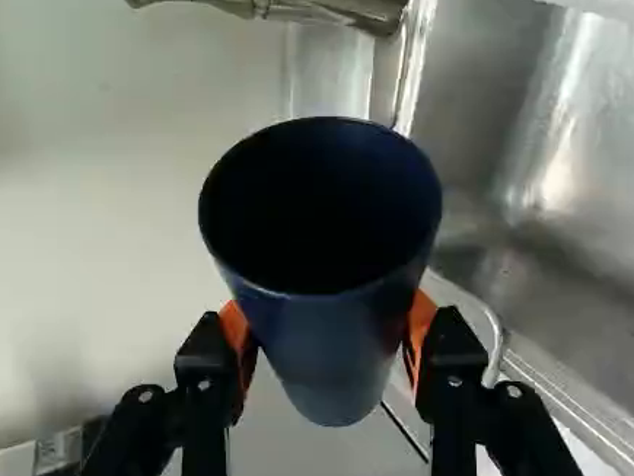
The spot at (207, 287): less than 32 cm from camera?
no
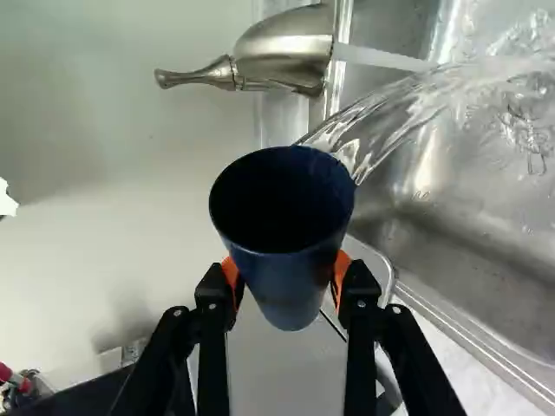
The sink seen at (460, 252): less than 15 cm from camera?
no
